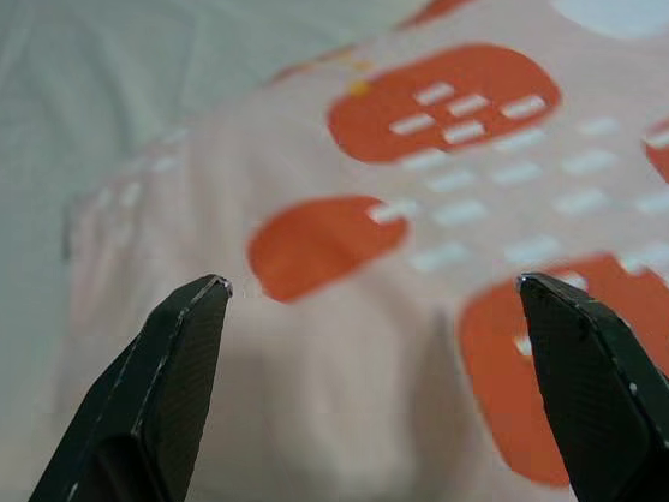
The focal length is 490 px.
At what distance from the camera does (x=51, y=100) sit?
1.575 ft

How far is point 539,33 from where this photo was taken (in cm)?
20.2

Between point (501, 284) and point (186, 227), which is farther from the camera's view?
point (186, 227)

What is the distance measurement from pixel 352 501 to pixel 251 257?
0.283 feet

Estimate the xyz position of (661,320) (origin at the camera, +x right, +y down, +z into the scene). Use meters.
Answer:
(0.096, 0.020, 0.137)

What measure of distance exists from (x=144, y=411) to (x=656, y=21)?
23.8cm

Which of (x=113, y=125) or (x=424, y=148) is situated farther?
(x=113, y=125)

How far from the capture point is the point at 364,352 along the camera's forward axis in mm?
151

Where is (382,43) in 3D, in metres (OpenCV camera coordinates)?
(0.024, -0.103, 0.236)

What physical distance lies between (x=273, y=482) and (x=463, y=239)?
0.320 feet

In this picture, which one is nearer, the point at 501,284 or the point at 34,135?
the point at 501,284

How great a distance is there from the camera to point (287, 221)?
17.9 cm

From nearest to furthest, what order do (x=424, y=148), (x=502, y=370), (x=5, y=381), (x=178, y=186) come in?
(x=502, y=370) → (x=424, y=148) → (x=178, y=186) → (x=5, y=381)

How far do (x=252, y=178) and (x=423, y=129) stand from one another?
0.072 meters

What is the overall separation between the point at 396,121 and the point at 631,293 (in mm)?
105

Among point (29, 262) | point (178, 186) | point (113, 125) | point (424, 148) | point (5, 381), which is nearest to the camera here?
point (424, 148)

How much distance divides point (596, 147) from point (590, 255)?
0.147ft

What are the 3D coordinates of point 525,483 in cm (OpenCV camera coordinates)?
(5.2, 6.4, 13.0)

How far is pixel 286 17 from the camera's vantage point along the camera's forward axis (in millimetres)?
476

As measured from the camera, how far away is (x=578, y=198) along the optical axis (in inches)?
6.27

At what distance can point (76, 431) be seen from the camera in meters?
0.066

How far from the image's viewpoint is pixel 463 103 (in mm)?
190

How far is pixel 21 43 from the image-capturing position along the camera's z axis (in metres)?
0.544
